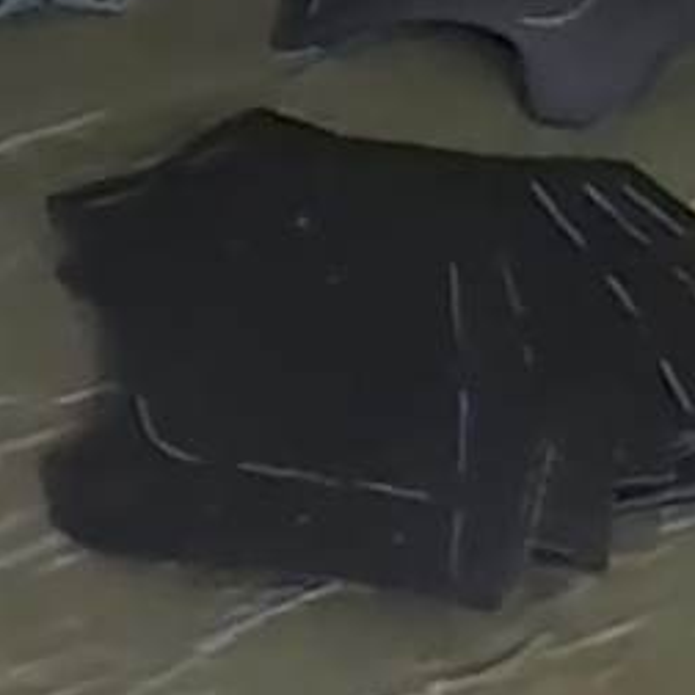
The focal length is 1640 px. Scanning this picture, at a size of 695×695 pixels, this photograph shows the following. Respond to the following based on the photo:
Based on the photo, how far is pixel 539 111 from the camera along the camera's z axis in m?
0.44

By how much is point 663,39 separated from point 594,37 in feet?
0.07

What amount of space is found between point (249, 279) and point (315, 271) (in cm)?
1.6

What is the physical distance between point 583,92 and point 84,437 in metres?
0.16

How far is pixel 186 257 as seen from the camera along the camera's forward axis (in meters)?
0.39

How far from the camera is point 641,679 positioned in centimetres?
33.8

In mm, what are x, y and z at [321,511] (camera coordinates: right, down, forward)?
(-5, 34, 347)

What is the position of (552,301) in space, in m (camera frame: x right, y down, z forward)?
(0.047, -0.010, 0.374)

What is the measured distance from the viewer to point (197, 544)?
356mm

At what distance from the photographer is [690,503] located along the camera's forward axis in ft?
1.18

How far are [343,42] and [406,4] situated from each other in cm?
2.0

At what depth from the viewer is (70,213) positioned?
40.4 cm

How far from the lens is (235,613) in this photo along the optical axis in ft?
1.15

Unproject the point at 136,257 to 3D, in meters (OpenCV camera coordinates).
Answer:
(-0.050, -0.021, 0.392)

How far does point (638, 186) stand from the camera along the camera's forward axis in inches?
16.25

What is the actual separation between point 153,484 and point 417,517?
62 millimetres

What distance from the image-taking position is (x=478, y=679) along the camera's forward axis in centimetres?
34.2

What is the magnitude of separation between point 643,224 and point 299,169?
0.285 ft
